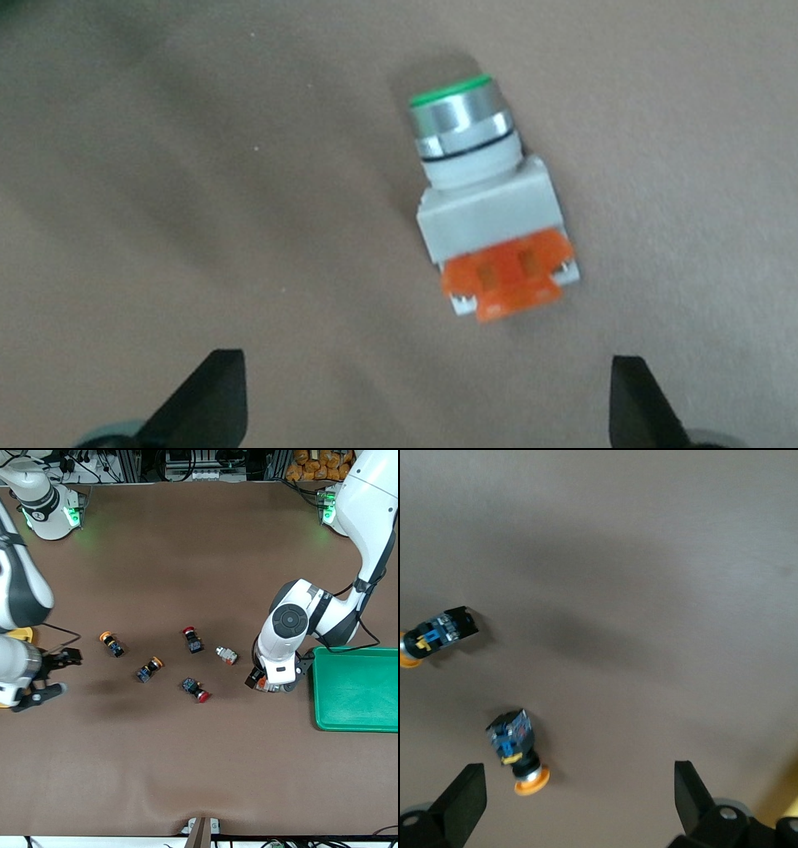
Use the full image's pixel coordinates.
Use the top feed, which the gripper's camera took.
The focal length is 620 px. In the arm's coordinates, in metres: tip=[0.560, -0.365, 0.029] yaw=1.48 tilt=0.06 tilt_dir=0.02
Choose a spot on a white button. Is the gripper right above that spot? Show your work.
White button: at (484, 198)
Going straight down, the gripper lands at: (435, 336)
Offset right in the picture ≈ 0.015 m
Offset up in the picture ≈ 0.052 m
Picture right, in the arm's axes = (cos(yaw), sin(yaw)) = (cos(1.48), sin(1.48)) = (0.091, 0.996)
Picture up, in the arm's axes = (-sin(yaw), cos(yaw)) = (-0.996, 0.091)
Move = offset right × picture right + offset up × picture up = 0.015 × (0.091, 0.996) + 0.052 × (-0.996, 0.091) = (-0.050, 0.020) m
New position = tip + move = (0.560, -0.365) + (-0.050, 0.020) = (0.510, -0.345) m
Length of the move = √((-0.050)² + 0.020²) = 0.054 m
Lined up (within 0.02 m)? 0.054 ≥ 0.02, so no
